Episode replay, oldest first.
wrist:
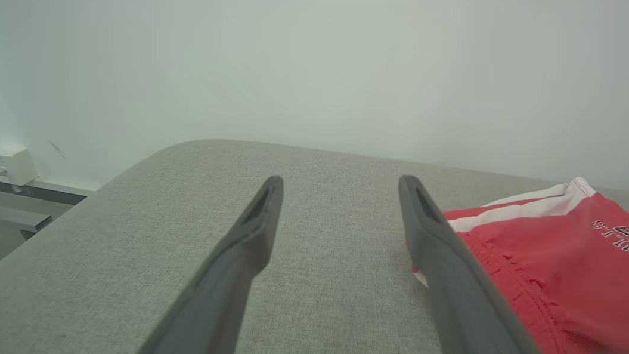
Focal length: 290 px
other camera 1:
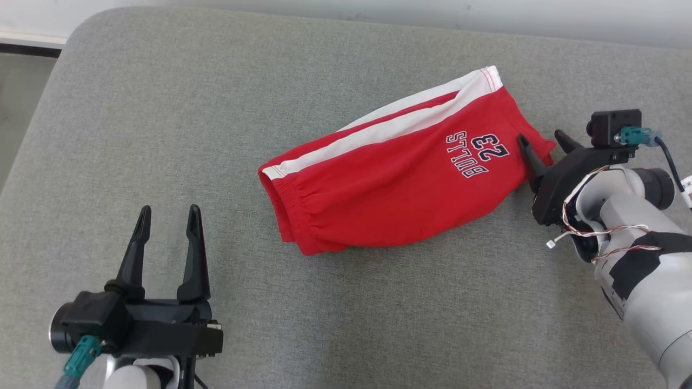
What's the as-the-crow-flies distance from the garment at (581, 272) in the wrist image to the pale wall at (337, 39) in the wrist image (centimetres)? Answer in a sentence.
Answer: distance from the garment at (581, 272) in the wrist image to the pale wall at (337, 39) in the wrist image is roughly 47.8 centimetres
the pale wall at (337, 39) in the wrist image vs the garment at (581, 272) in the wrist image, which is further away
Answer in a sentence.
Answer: Between the pale wall at (337, 39) in the wrist image and the garment at (581, 272) in the wrist image, the one lying at greater depth is the pale wall.
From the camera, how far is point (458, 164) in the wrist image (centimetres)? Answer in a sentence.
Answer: The range from the camera to point (458, 164) in the wrist image is 57.4 centimetres.
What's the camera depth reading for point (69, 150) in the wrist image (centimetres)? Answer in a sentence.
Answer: The camera is separated from point (69, 150) in the wrist image by 74.1 centimetres.
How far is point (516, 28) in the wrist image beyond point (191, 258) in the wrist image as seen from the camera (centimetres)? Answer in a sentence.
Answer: Relative to the camera, point (516, 28) in the wrist image is deeper than point (191, 258) in the wrist image by 20.3 centimetres.
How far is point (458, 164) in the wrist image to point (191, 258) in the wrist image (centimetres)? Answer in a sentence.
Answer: The segment joining point (458, 164) in the wrist image and point (191, 258) in the wrist image has a length of 52.7 centimetres.
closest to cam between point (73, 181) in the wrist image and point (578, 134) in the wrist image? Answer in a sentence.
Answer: Comparing how far point (73, 181) in the wrist image and point (578, 134) in the wrist image are from the camera, the nearer is point (578, 134) in the wrist image.
